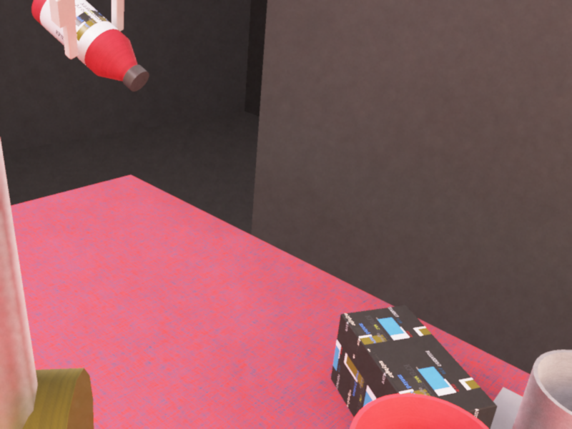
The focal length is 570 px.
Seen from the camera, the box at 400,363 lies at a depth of 449 mm.
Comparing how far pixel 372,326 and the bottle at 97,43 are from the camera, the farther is the bottle at 97,43.
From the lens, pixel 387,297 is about 1065 mm away.
